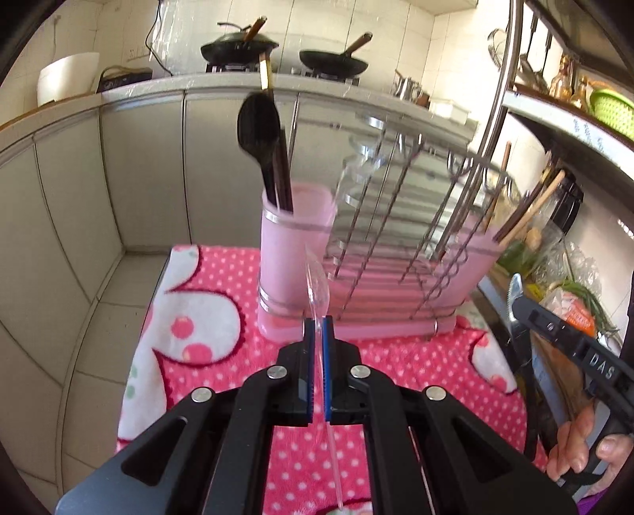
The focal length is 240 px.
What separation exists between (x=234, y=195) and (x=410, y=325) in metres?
0.805

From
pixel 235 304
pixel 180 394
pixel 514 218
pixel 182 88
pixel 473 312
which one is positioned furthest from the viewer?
pixel 182 88

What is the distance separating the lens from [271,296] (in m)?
0.238

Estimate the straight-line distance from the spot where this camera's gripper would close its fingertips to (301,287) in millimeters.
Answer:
98

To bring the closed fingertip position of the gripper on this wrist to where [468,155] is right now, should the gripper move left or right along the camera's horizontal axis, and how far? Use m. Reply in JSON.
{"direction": "right", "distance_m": 0.106}

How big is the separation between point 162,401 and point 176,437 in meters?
0.197

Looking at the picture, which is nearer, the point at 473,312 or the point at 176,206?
the point at 473,312

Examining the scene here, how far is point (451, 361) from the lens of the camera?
11.05 inches

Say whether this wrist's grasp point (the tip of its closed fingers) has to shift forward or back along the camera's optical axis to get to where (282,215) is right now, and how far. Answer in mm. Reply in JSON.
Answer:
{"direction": "forward", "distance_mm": 40}

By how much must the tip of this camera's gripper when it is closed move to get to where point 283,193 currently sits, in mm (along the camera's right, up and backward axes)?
(-26, 87, -51)

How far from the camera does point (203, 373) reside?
0.220 metres

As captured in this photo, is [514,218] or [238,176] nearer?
[514,218]

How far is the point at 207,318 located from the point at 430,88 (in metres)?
1.542

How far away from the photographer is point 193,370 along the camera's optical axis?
0.220m

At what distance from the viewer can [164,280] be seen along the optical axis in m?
0.298

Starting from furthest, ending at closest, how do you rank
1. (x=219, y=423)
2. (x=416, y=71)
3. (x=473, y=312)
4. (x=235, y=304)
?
(x=416, y=71) > (x=473, y=312) > (x=235, y=304) > (x=219, y=423)

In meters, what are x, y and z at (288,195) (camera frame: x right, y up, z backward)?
(-0.022, 0.052, -0.184)

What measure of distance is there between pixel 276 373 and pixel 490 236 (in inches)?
10.14

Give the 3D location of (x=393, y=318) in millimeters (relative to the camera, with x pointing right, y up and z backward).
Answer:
(91, -69, -279)

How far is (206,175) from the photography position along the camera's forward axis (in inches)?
31.33

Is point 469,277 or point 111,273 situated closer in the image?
point 469,277

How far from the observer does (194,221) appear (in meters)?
0.907

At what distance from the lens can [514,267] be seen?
0.409m

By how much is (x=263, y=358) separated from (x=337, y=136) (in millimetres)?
789

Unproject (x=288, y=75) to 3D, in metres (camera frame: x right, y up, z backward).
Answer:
(-0.094, 0.598, -0.617)

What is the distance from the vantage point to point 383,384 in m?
0.073

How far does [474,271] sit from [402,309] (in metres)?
0.103
